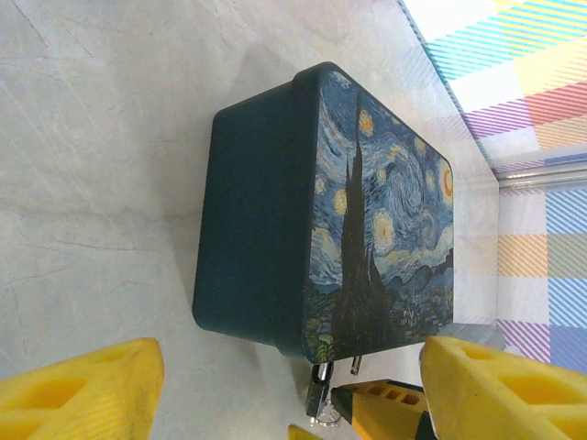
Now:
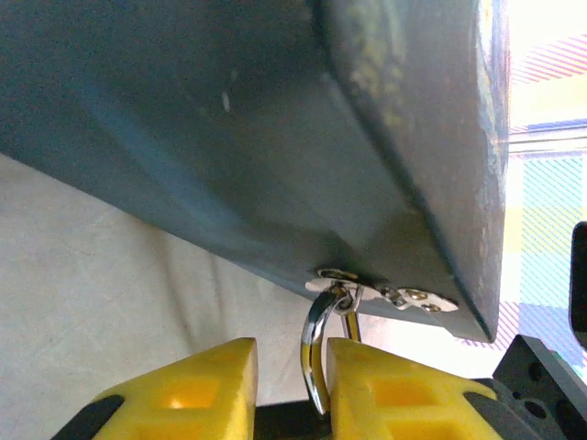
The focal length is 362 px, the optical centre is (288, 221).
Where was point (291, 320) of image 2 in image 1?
hidden
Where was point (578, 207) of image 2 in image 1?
out of view
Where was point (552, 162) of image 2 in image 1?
[572, 192]
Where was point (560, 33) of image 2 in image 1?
[547, 87]
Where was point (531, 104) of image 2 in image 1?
[540, 142]
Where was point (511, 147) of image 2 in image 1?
[531, 179]
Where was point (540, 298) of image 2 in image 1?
[570, 320]
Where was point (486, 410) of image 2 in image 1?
on the gripper
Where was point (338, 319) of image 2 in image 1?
hidden
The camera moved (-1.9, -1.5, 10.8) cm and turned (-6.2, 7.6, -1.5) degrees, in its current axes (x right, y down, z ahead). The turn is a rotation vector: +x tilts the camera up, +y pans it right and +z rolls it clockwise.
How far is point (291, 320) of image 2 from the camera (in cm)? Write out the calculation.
In image 1: hidden, so can't triangulate
Estimated depth ~ 15.4 cm
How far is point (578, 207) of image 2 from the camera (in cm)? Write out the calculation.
In image 1: out of view, so can't triangulate
Estimated depth ~ 61.4 cm
